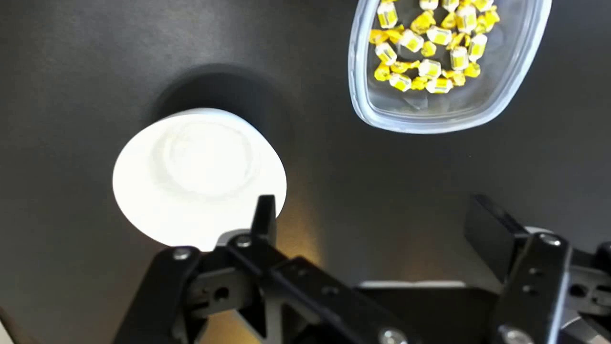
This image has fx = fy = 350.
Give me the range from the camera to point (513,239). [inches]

4.9 inches

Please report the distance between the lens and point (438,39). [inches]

14.2 inches

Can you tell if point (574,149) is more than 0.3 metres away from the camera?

yes

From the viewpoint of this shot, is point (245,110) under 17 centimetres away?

no

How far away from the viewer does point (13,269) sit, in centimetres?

47.9 centimetres

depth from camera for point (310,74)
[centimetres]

37.9 centimetres

